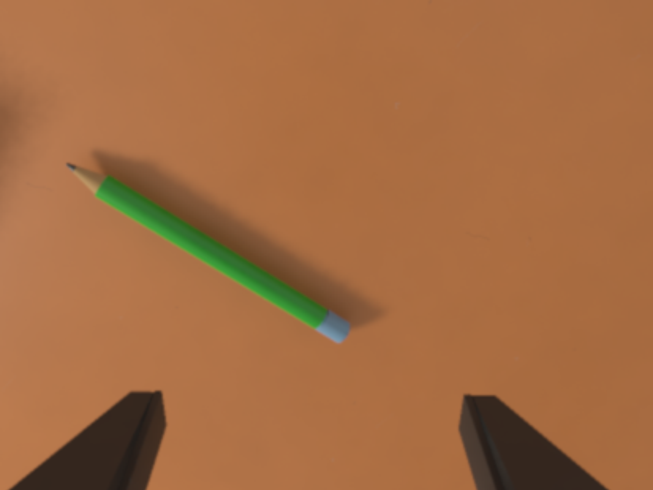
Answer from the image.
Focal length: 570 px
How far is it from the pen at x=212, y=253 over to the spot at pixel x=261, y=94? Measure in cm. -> 5.9 centimetres
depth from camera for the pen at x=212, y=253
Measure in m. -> 0.202 metres
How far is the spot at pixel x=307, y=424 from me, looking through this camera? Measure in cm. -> 24.8 centimetres
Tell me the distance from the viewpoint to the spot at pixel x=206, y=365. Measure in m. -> 0.234 metres
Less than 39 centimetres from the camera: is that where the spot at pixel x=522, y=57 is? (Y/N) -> Y
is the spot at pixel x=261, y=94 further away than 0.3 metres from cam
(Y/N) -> N
